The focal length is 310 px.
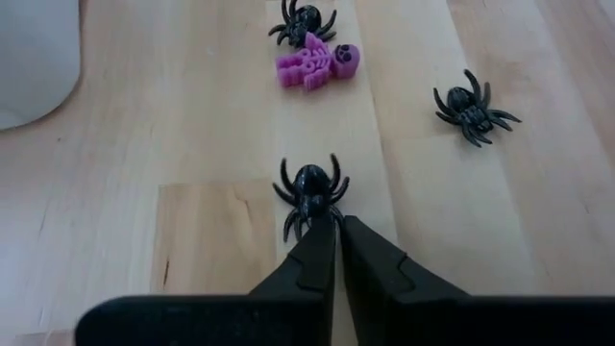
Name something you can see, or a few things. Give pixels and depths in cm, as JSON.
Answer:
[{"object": "black spider", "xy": [311, 188], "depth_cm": 11.2}]

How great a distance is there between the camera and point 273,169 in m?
0.119

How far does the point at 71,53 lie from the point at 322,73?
0.105m

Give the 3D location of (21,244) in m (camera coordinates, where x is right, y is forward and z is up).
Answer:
(-0.101, 0.108, -0.024)

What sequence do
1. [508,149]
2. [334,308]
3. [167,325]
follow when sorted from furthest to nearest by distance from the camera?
1. [508,149]
2. [334,308]
3. [167,325]

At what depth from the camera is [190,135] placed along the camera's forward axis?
0.407ft

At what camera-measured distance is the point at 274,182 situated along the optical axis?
11.7 cm

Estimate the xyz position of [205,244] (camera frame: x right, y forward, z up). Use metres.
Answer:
(-0.037, 0.109, -0.024)

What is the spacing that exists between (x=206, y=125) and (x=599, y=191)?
0.154 m

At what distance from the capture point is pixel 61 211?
113 millimetres

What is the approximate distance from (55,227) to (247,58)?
0.099m

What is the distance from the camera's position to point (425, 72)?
13.6 centimetres

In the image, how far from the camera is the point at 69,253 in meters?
0.107

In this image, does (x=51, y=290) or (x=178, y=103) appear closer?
(x=51, y=290)

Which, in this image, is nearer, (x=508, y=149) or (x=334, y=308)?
(x=334, y=308)

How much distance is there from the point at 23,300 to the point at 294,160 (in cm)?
10.2

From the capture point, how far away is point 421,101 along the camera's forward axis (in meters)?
0.130

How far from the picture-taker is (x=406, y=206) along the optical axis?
114mm
